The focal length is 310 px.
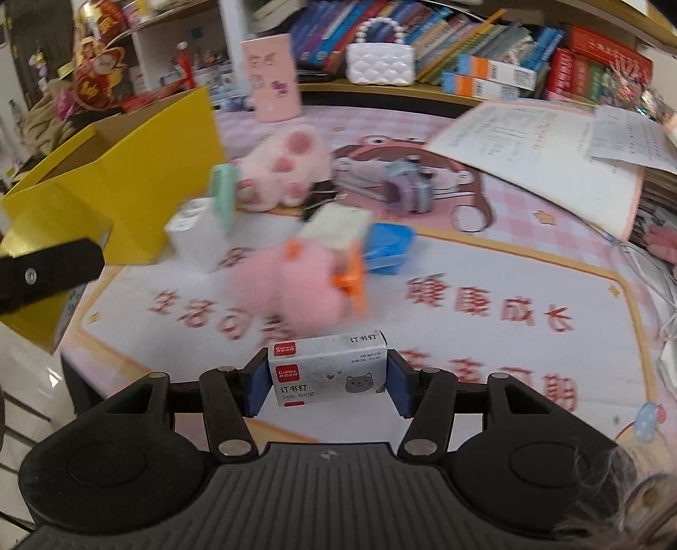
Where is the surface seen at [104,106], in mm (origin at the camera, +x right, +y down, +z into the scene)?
(-711, -554, 699)

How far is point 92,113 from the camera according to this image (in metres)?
0.563

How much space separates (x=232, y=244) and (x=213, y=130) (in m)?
0.191

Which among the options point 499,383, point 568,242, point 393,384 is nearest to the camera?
point 499,383

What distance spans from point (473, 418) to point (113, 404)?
168 millimetres

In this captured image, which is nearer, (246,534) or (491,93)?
(246,534)

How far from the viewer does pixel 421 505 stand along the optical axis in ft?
0.133

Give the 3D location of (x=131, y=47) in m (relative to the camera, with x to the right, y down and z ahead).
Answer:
(-0.585, -0.695, 0.600)

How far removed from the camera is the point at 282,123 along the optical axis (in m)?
0.492

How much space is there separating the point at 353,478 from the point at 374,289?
0.184 meters

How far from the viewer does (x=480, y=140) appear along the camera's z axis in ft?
1.123

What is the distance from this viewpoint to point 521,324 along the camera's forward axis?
0.193m

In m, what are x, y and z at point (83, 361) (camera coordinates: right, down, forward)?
(-0.206, 0.068, 0.200)

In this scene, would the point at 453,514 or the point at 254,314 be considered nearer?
the point at 453,514

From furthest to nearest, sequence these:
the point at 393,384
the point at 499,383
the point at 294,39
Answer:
the point at 294,39
the point at 393,384
the point at 499,383

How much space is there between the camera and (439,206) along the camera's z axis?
0.291 metres

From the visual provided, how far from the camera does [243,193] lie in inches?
11.10

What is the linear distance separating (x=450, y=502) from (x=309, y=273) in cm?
15.0

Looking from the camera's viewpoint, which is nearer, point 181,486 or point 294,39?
point 181,486

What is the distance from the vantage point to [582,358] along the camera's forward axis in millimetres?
166

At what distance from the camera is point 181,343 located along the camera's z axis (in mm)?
209

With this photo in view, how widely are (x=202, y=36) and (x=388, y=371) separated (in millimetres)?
1130

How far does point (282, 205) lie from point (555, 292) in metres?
0.265
